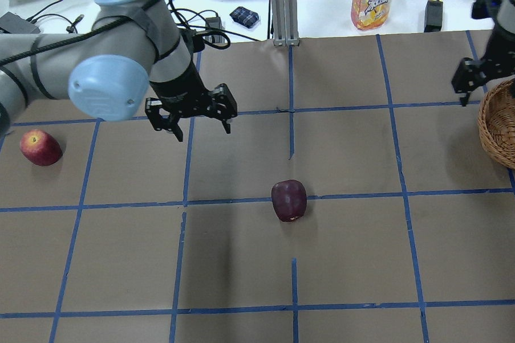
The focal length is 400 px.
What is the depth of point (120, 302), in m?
0.81
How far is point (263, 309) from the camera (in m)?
0.79
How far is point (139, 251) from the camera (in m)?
0.86
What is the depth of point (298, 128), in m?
0.96
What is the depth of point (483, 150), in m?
0.90
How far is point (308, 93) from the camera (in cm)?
100.0
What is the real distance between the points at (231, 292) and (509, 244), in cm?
57.5
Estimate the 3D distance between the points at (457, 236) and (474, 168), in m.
0.17
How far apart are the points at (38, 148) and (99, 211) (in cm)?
20.2
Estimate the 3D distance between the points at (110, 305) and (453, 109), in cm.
88.2
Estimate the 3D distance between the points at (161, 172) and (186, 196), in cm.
9.5
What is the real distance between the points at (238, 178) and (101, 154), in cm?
34.2
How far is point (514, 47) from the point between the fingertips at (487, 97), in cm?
15.7
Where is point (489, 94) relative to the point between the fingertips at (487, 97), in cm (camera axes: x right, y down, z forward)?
7.8, -4.6, 14.3
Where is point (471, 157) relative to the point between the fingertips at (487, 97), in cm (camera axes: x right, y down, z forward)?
4.4, 9.4, 15.4
